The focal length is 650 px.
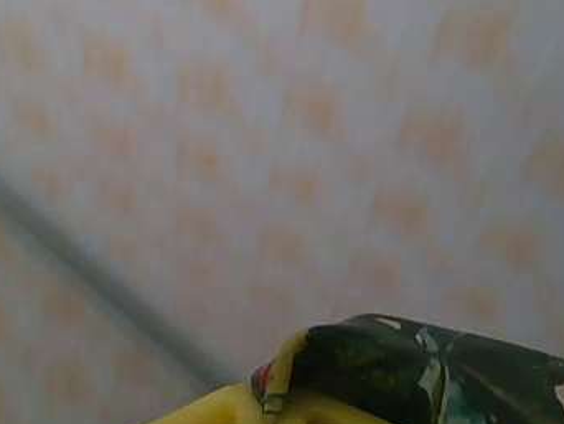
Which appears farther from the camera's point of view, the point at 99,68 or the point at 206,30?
the point at 99,68

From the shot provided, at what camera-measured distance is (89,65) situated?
0.558 metres

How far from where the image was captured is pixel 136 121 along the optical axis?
59.1 cm

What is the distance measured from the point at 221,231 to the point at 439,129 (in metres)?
0.277

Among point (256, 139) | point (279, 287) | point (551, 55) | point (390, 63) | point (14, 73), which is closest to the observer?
point (551, 55)

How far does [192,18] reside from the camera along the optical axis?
480 mm

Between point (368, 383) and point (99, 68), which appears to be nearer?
point (368, 383)

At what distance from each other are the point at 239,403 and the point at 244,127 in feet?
1.546

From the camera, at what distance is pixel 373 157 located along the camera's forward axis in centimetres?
51.6

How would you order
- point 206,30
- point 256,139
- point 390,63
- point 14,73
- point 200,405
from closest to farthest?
point 200,405 → point 390,63 → point 206,30 → point 256,139 → point 14,73

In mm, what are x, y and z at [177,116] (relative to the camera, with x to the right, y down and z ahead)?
(-93, -85, 567)

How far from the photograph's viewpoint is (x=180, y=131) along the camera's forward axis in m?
0.578

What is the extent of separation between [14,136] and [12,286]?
0.184m

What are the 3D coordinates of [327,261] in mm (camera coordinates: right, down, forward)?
(45, 48, 640)

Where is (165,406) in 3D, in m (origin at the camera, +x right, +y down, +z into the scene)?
(-0.153, 0.255, 0.862)

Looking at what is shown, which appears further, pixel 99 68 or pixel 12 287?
pixel 12 287

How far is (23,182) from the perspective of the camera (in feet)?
2.436

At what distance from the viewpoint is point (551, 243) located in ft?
1.683

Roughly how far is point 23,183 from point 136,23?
0.326 m

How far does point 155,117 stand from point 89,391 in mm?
390

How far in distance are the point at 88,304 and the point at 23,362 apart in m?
0.105

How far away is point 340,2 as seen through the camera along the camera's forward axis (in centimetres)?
42.4

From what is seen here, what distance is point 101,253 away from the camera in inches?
31.48
